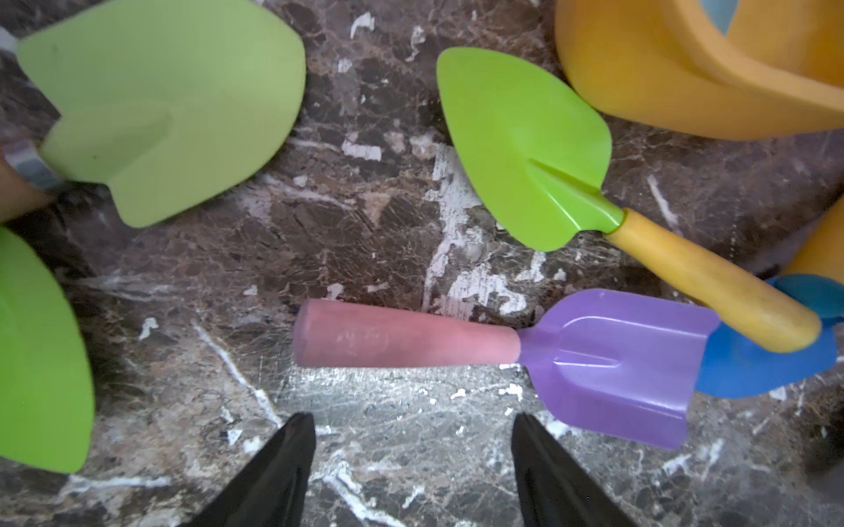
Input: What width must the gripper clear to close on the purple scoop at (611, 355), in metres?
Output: Somewhere near 0.092 metres.
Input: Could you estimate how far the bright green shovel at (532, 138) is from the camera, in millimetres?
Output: Maybe 141 millimetres.
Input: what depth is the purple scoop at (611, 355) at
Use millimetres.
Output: Close to 154 millimetres.
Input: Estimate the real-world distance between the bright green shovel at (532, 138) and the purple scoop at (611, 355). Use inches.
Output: Looks like 4.4 inches.
